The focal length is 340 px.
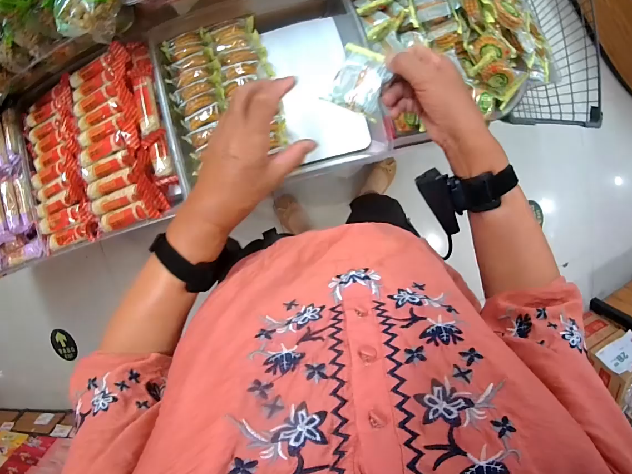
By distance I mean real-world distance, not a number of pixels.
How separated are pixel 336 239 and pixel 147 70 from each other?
0.362 meters

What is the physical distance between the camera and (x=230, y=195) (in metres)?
0.308

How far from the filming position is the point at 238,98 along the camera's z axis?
0.981 feet

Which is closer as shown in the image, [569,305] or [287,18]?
[569,305]

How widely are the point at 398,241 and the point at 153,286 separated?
254 millimetres

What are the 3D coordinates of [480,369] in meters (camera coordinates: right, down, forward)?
(0.099, 0.078, 0.176)

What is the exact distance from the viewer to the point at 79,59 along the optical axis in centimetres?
38.9

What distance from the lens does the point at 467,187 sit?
0.320 metres

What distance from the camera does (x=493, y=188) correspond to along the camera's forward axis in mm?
300

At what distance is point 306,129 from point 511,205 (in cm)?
33.5

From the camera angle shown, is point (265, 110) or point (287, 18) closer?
point (265, 110)

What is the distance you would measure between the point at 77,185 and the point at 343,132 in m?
0.424

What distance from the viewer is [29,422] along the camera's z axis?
1238 millimetres

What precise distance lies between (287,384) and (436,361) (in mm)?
90

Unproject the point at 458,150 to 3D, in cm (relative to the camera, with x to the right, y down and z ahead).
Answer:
(14.4, -8.6, 31.4)

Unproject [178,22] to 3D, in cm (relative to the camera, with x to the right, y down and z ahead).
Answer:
(-20.3, -33.2, 41.8)

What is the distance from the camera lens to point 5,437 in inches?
42.80

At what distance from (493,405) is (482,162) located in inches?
8.90

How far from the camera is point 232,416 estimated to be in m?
0.166

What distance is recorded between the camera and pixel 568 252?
1601 millimetres
